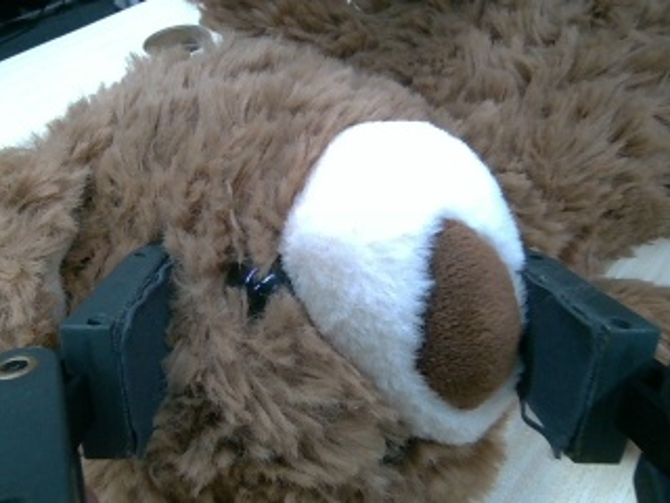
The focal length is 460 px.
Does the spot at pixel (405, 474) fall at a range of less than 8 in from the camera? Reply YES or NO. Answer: YES.
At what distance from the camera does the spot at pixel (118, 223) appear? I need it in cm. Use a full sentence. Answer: From the lens, the spot at pixel (118, 223) is about 9.1 cm away.
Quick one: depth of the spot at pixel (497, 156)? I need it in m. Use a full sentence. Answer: Relative to the camera, the spot at pixel (497, 156) sits at a depth of 0.139 m.
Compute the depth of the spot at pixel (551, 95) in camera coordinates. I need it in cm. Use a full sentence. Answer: The camera sees the spot at pixel (551, 95) at a depth of 14.2 cm.
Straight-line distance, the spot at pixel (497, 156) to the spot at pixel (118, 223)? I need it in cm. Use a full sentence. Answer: The straight-line distance between the spot at pixel (497, 156) and the spot at pixel (118, 223) is 10.7 cm.
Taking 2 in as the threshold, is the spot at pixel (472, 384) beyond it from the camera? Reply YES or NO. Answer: YES.
